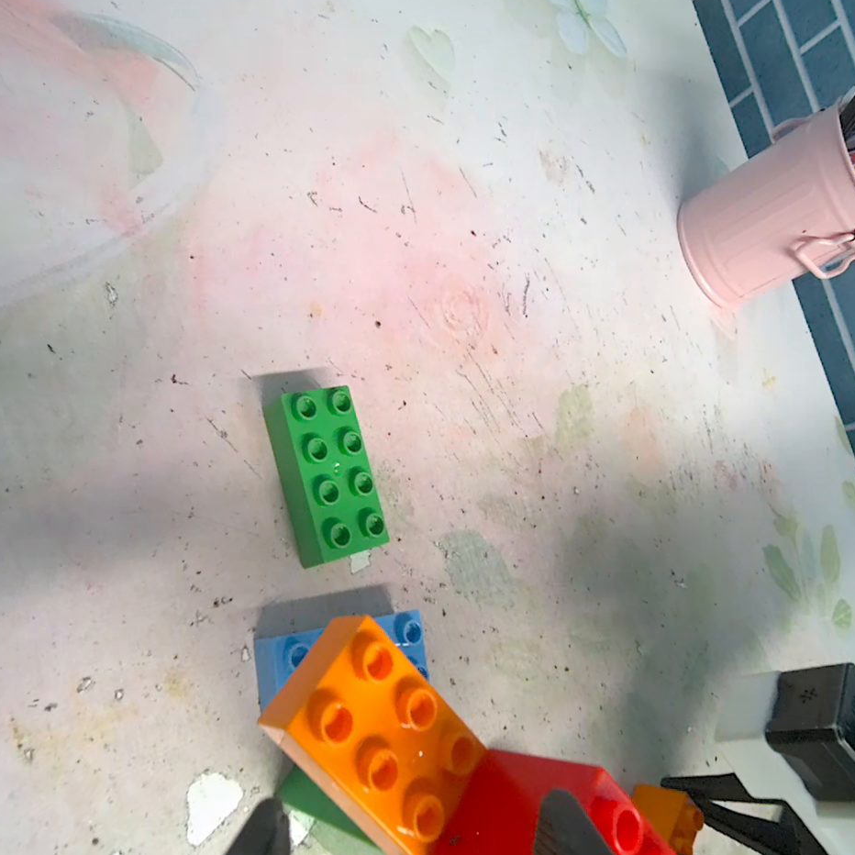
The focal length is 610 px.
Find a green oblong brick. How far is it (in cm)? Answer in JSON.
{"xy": [329, 472], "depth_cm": 24.3}
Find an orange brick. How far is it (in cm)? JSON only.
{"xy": [382, 720], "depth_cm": 14.4}
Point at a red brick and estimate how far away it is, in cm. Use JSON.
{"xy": [517, 826], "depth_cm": 13.5}
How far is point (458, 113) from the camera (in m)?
0.37
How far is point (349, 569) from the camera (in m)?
0.26
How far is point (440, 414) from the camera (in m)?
0.31
